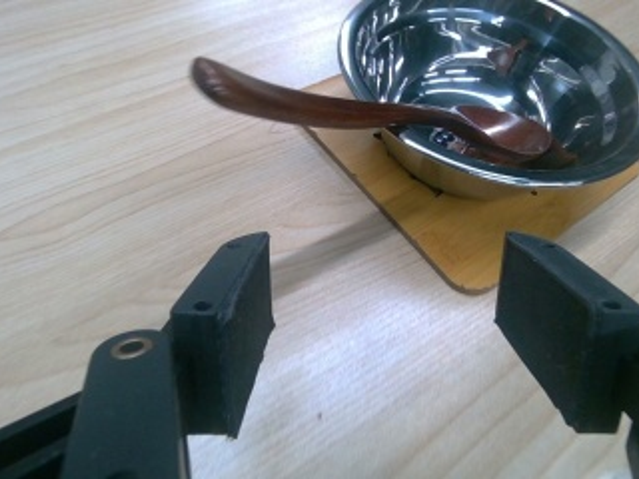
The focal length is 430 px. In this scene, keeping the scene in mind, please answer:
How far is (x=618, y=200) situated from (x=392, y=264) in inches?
4.90

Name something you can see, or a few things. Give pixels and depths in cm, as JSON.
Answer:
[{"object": "wooden coaster", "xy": [478, 224], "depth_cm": 18.9}]

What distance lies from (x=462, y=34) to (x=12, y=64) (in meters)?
0.234

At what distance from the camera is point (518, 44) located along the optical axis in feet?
0.704

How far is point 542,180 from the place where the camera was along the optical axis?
0.143 metres

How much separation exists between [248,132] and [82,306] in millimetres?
107

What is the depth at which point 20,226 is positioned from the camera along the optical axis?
181 millimetres

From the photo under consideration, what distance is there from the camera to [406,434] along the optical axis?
146 mm

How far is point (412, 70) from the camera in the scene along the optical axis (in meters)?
0.214

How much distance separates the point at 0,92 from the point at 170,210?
116 millimetres

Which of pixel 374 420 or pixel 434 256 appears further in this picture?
pixel 434 256

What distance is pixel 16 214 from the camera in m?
0.184

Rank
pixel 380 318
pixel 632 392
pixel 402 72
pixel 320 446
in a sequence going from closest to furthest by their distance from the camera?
pixel 632 392 → pixel 320 446 → pixel 380 318 → pixel 402 72

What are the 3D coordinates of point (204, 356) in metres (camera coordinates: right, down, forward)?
(-0.019, 0.019, 0.072)

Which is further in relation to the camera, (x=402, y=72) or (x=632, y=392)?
(x=402, y=72)

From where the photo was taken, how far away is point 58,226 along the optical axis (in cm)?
18.2

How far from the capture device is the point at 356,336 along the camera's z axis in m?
0.164

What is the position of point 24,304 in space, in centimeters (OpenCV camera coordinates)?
(-10.8, 2.4, 16.4)
